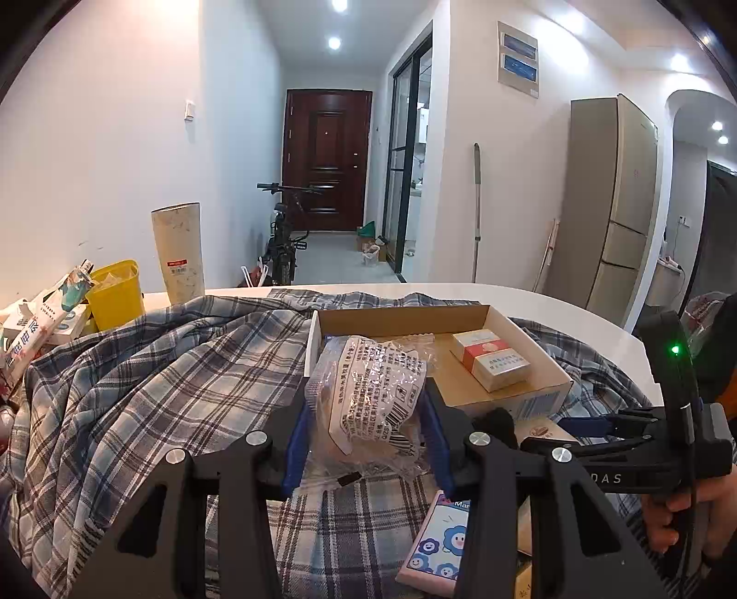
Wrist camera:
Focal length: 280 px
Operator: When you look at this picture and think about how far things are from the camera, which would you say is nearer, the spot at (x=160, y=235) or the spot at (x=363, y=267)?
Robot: The spot at (x=160, y=235).
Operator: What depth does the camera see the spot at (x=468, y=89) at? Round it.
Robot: 1.1 m.
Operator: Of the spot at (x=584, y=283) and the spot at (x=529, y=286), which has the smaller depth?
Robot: The spot at (x=584, y=283).
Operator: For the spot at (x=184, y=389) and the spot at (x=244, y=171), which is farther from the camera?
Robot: The spot at (x=244, y=171).
